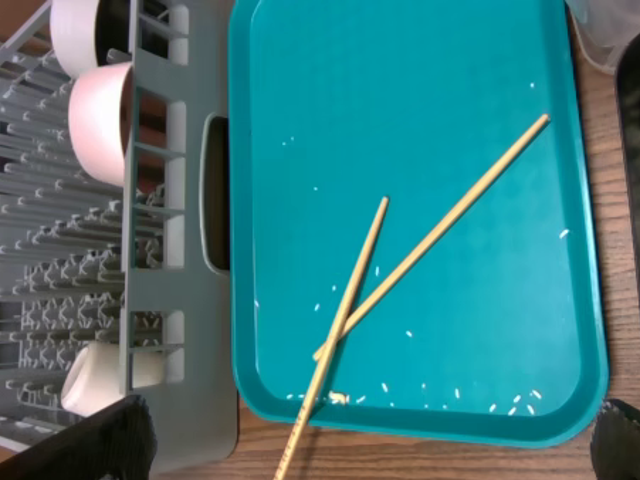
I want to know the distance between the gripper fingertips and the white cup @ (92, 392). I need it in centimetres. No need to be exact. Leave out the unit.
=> 35
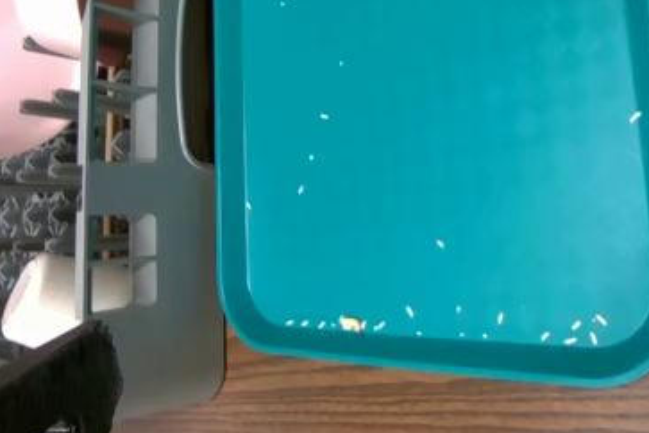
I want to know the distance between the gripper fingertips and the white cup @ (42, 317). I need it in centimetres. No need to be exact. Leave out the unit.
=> 35
